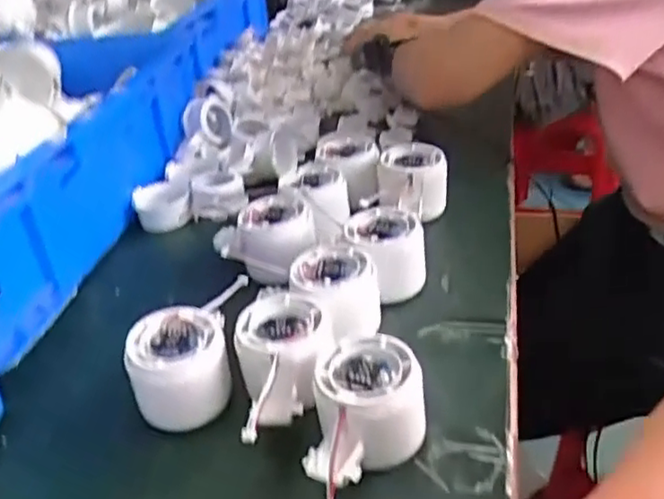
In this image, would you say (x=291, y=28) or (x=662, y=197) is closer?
(x=662, y=197)

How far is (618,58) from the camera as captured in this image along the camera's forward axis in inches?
23.11

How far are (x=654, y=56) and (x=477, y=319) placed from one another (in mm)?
323

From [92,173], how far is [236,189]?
0.129 meters

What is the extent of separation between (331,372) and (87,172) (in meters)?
0.296

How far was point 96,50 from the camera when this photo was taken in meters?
0.760

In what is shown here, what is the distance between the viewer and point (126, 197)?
1.997 ft

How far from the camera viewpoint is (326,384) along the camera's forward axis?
0.354 meters

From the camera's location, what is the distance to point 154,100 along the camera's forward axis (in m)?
0.644

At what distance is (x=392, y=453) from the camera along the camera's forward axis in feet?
1.180

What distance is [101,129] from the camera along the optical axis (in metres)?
0.552

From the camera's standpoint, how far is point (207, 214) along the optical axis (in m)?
0.620

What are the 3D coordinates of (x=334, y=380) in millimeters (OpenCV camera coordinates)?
(1, 69, 357)

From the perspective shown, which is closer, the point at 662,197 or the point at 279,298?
the point at 279,298

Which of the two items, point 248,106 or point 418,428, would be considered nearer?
point 418,428

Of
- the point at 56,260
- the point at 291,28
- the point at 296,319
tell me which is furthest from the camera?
the point at 291,28

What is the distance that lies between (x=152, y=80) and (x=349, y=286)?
12.92 inches

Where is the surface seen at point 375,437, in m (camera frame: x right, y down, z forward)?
(0.022, 0.097, 0.349)

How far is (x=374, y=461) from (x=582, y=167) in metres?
1.933

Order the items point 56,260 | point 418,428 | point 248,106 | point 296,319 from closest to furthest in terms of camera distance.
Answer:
1. point 418,428
2. point 296,319
3. point 56,260
4. point 248,106

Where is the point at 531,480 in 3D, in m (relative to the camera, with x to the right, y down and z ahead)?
(0.376, 0.435, 1.279)

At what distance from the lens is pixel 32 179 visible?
0.488m

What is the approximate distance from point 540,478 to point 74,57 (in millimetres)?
1071
